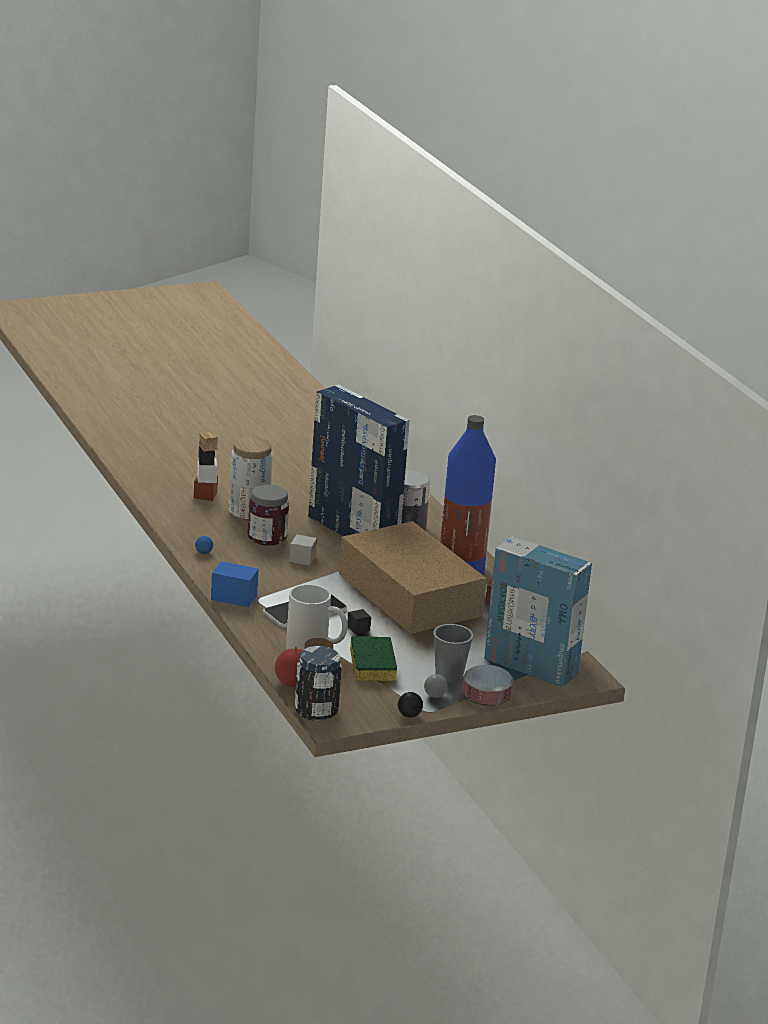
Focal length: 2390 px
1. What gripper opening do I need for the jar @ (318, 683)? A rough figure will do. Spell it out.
seven centimetres
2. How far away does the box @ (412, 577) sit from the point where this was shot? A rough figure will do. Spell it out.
four hundred twenty-seven centimetres
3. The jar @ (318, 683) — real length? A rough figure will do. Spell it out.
twelve centimetres
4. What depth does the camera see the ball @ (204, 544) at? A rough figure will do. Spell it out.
four hundred forty-five centimetres
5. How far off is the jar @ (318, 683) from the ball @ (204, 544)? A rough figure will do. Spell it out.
sixty-one centimetres
